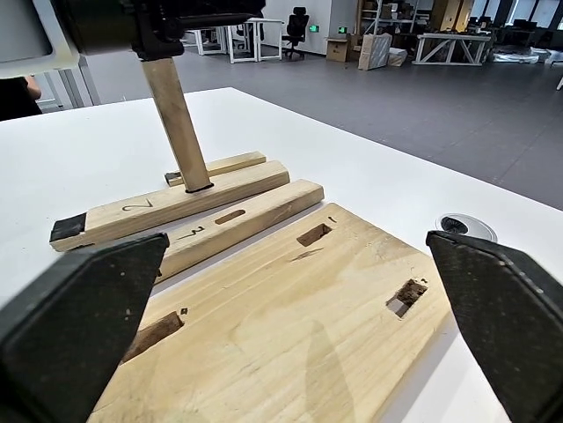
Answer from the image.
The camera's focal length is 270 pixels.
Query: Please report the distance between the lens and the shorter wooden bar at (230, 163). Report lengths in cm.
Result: 36.5 cm
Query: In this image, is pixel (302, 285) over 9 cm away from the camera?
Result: yes
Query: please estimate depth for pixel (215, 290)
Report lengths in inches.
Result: 7.2 in
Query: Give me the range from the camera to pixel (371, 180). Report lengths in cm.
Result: 34.5 cm
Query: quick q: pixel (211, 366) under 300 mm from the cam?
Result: yes
